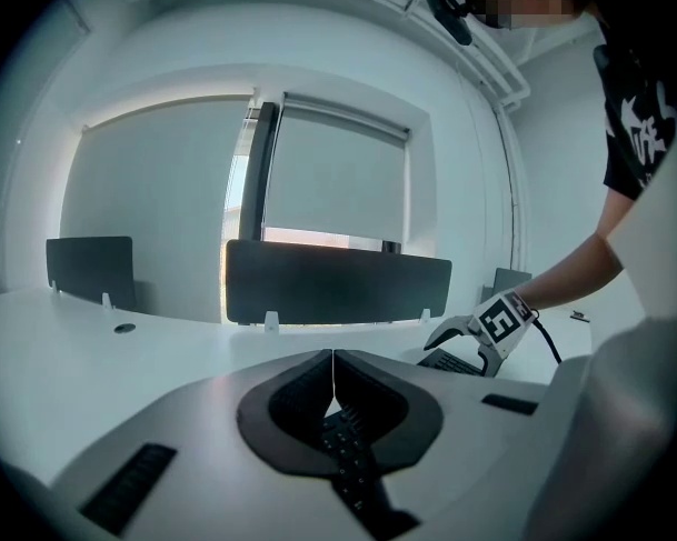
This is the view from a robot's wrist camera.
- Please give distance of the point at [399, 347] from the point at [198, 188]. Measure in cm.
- 86.2cm
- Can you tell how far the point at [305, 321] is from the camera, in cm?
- 46.0cm
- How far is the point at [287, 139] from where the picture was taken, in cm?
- 60.6cm
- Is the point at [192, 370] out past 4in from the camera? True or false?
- true
